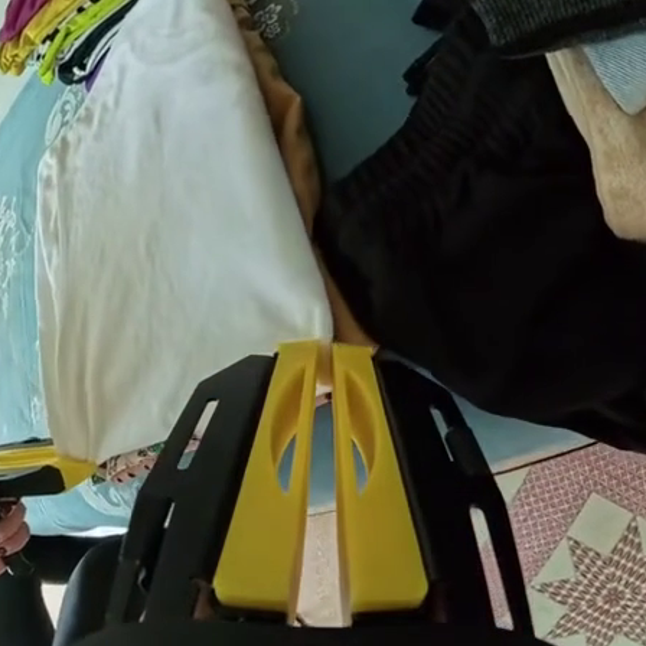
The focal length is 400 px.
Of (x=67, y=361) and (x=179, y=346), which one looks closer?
(x=179, y=346)

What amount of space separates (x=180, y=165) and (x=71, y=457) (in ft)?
1.092

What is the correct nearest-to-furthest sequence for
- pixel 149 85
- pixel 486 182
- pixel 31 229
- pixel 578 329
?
pixel 578 329 → pixel 486 182 → pixel 149 85 → pixel 31 229

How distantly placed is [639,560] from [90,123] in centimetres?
137.7

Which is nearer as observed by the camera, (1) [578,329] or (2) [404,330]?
(1) [578,329]

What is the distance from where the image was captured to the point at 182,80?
356 mm

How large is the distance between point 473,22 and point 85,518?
0.787 m

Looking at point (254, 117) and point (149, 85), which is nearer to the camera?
point (254, 117)

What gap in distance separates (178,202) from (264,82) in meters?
0.148

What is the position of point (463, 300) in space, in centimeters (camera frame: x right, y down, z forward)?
(7.7, -1.3, 21.4)

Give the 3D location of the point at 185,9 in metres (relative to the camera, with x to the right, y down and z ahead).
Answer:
(-0.148, -0.343, 0.352)

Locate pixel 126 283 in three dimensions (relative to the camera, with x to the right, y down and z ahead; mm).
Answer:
(-199, -43, 381)

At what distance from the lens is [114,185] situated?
1.335 ft

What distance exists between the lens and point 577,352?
0.600ft

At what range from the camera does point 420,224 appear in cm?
24.2

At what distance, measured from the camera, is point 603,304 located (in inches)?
6.97

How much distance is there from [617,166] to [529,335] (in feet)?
0.316

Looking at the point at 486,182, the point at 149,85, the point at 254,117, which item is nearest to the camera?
the point at 486,182

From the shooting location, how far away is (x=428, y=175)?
9.84 inches

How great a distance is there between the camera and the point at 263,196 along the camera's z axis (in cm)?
29.4

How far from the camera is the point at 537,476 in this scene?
2.796ft

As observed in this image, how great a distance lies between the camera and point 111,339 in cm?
38.5

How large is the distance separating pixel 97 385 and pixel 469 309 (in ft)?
1.234
